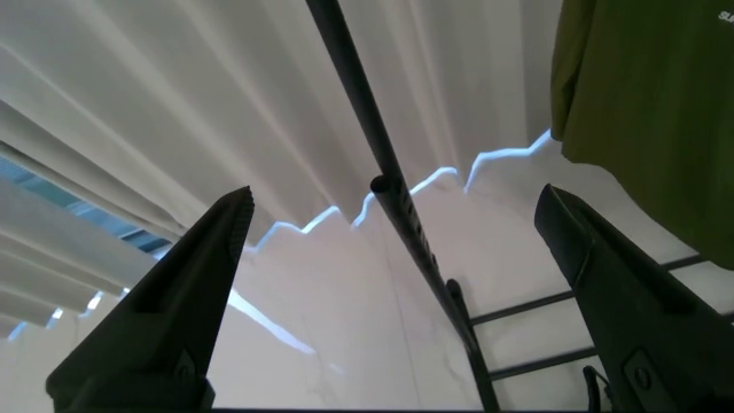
Q: In terms of depth, which comes first from the camera: the spot at (415,31) or the spot at (507,210)?
A: The spot at (415,31).
Q: Using depth, how far is the spot at (415,31) from the spot at (384,266)?
A: About 699 mm.
Q: How far does the camera sit from the spot at (384,266)?
A: About 1216 mm.
Q: I'd like to know which is nearer the camera: the spot at (407,60) or the spot at (484,257).
A: The spot at (407,60).
Q: Is the camera closer to the spot at (403,130) than to the spot at (251,272)?
A: Yes.
Q: how far away is the spot at (403,130) from the spot at (484,257)
A: About 460 mm.
